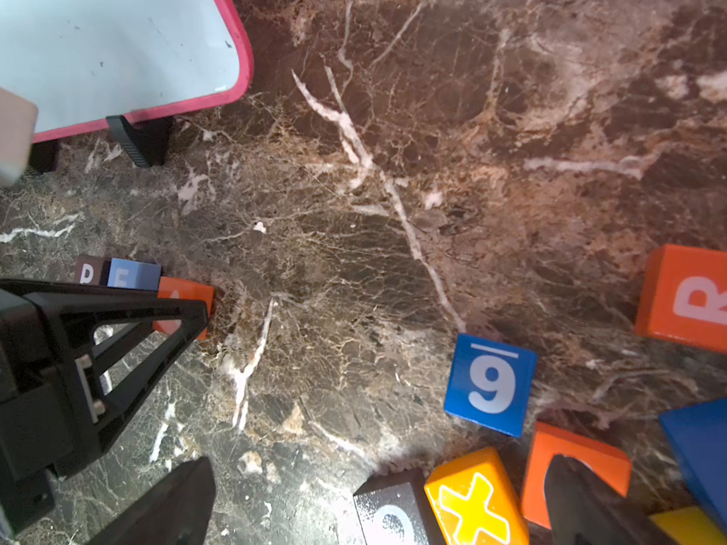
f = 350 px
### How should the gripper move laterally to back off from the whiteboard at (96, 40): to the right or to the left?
Right.

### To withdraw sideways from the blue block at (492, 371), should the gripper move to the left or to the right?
Left.

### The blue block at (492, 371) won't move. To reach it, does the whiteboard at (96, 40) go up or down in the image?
Down.

